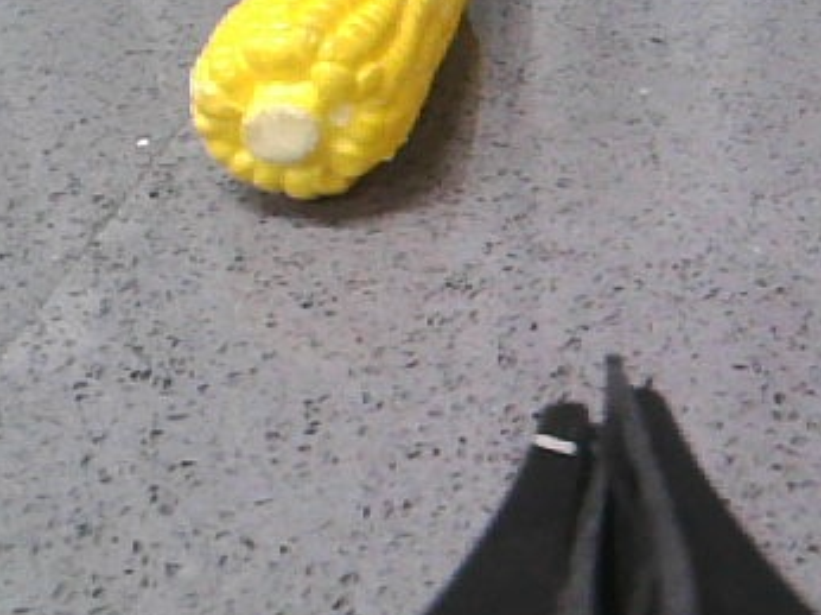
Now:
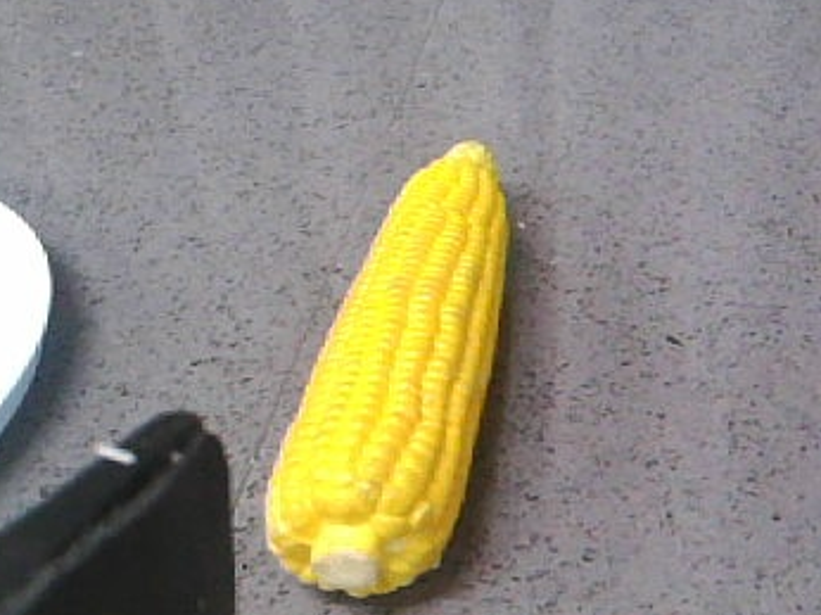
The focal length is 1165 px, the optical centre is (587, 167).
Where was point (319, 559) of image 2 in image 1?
[251, 120]
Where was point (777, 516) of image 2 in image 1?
[774, 156]
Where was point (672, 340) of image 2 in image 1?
[657, 41]
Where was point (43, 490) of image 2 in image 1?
out of view
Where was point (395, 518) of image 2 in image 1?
[339, 68]
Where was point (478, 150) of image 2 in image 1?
out of view
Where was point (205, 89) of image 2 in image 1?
out of view
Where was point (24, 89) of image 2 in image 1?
out of view
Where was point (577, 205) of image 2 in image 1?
out of view
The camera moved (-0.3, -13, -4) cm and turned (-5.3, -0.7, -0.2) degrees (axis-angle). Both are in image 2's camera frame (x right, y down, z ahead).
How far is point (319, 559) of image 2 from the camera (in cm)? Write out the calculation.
Same point in image 1: (251, 120)
Lens distortion: small
Corrected for the turn = (251, 120) rotated by (5.3, 0.7, 0.2) degrees = (264, 11)
Parallax in y = 11 - 559 = -548 px
Pixels from centre = 11 - 167 = -156 px
Depth = (focal length * move down - pixels from centre * move ahead) / parallax = (1165 * (-13) - (-156) * (-4)) / (-548) = (-15145 - 624) / (-548) = -15769 / (-548) = 28.8 cm
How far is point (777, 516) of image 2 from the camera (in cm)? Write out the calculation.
Same point in image 1: (774, 156)
Lens distortion: small
Corrected for the turn = (774, 156) rotated by (5.3, 0.7, 0.2) degrees = (790, 48)
Parallax in y = 48 - 516 = -468 px
Pixels from centre = 48 - 167 = -119 px
Depth = (focal length * move down - pixels from centre * move ahead) / parallax = (1165 * (-13) - (-119) * (-4)) / (-468) = (-15145 - 476) / (-468) = -15621 / (-468) = 33.4 cm
